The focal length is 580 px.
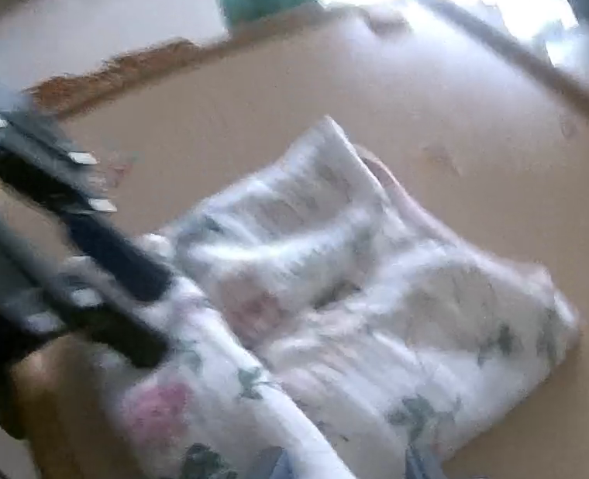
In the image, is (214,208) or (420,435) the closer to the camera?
(420,435)

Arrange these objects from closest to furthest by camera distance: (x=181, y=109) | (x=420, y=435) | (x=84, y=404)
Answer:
1. (x=420, y=435)
2. (x=84, y=404)
3. (x=181, y=109)

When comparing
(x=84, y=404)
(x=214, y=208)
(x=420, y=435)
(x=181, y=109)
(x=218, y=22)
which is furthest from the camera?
(x=218, y=22)

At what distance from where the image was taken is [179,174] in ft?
1.117

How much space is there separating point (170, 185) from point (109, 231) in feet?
0.316

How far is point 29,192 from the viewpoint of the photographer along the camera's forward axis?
22.6cm

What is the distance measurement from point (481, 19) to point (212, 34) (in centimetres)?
104.3

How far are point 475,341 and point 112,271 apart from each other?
16.0 cm

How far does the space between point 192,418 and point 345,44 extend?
314 millimetres

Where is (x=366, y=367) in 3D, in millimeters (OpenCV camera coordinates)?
(28, 50, 221)

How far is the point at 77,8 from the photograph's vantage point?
1567 mm

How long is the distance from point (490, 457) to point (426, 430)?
0.034 metres

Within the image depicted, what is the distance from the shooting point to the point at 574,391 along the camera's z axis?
22.9cm

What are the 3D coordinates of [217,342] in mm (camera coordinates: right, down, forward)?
(-30, 39, 219)

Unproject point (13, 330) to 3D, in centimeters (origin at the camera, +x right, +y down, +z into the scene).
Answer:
(-8.6, 2.5, 16.0)

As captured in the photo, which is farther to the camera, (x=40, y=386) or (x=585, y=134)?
(x=585, y=134)

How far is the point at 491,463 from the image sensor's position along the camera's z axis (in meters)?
0.213

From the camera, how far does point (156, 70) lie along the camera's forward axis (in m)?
0.409

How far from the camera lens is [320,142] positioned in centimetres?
30.3

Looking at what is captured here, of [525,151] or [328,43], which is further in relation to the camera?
[328,43]

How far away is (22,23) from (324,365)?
176.9cm

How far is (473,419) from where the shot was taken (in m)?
0.217

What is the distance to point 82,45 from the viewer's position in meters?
1.405
